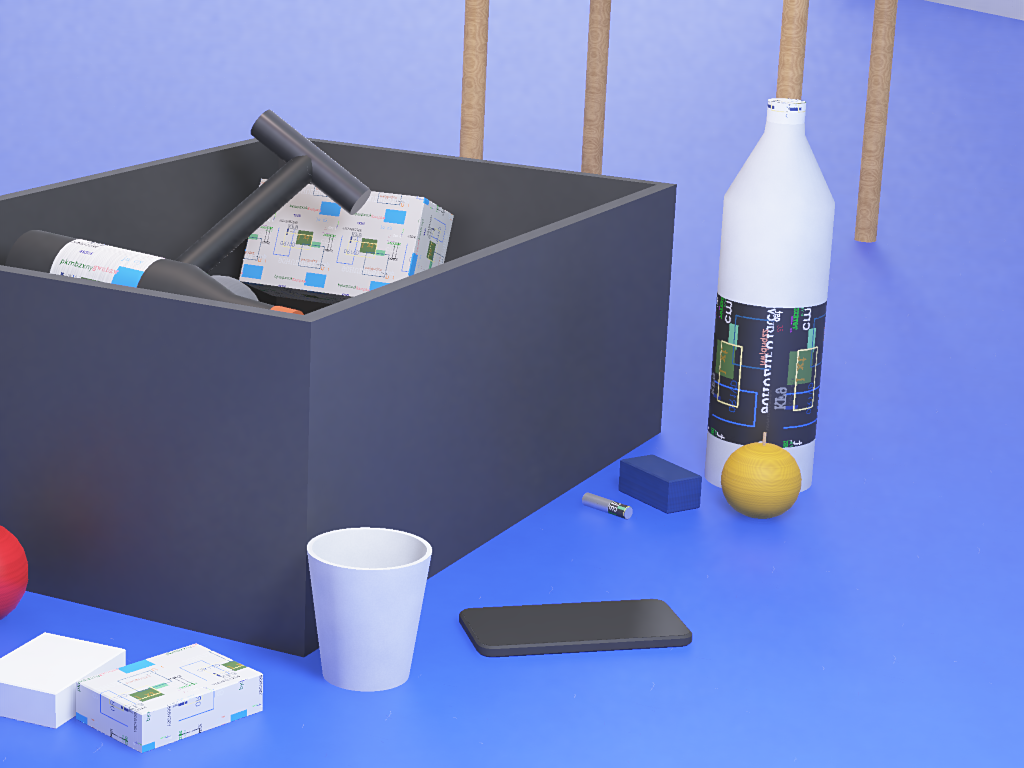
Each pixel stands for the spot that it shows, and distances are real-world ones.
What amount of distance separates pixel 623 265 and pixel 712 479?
18.8 cm

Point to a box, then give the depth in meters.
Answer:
[344,245], 1.899 meters

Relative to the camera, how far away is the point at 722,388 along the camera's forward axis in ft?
5.78

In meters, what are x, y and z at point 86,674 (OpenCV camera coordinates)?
(-0.252, 0.172, 1.302)

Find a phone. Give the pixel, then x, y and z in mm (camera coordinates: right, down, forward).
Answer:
(574, 627), at (41, 160, 1447)

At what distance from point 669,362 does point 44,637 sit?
0.94 m

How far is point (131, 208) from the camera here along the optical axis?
182.0 centimetres

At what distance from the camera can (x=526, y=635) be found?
4.690ft

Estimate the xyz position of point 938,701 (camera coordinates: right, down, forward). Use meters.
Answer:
(0.267, 0.199, 1.376)

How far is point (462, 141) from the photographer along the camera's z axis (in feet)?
8.41

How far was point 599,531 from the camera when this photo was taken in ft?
5.45

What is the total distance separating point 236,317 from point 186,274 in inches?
7.93

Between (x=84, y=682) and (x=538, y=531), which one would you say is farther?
(x=538, y=531)

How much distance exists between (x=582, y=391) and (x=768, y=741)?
1.626 feet

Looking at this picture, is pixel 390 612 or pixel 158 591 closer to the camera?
pixel 390 612

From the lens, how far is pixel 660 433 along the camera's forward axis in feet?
6.30

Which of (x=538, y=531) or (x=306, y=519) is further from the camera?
(x=538, y=531)

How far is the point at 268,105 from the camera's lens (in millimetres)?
3686

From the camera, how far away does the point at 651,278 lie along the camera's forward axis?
6.051 feet
